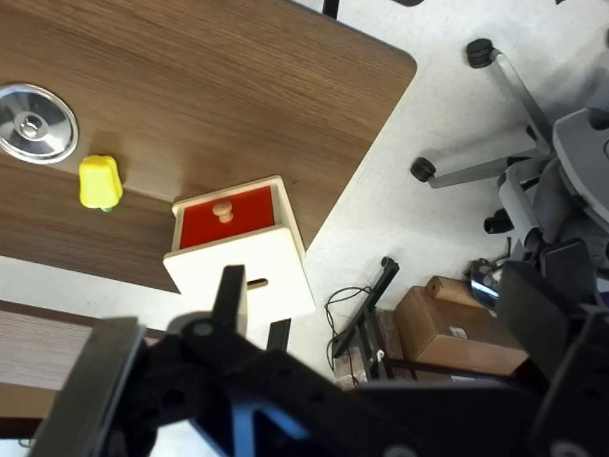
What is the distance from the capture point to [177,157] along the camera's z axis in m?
0.562

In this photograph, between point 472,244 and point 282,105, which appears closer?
point 282,105

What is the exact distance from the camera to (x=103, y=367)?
0.096 metres

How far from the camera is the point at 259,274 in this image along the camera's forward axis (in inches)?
22.00

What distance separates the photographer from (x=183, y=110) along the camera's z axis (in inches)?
20.73

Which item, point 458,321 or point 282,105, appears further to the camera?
point 458,321

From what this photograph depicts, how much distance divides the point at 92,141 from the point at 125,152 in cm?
3.8

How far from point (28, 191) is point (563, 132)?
95.9cm

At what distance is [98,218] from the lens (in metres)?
0.603

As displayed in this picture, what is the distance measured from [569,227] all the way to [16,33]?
3.195ft

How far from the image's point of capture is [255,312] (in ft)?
1.964

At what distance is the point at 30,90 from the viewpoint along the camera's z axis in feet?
1.621

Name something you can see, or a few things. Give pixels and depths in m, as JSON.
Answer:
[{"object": "box", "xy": [274, 263], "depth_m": 0.551}, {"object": "lid", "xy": [31, 125], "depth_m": 0.517}, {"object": "drawer", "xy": [255, 212], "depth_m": 0.553}, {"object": "table", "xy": [245, 95], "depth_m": 0.523}, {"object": "yellow pepper", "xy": [99, 181], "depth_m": 0.530}]

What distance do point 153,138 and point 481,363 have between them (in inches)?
70.99

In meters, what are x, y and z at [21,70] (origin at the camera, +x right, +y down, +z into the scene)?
(-0.295, -0.166, 0.483)

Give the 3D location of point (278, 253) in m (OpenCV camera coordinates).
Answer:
(-0.030, 0.029, 0.542)

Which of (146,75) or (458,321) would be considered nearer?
(146,75)

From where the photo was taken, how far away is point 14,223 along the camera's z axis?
0.597 meters
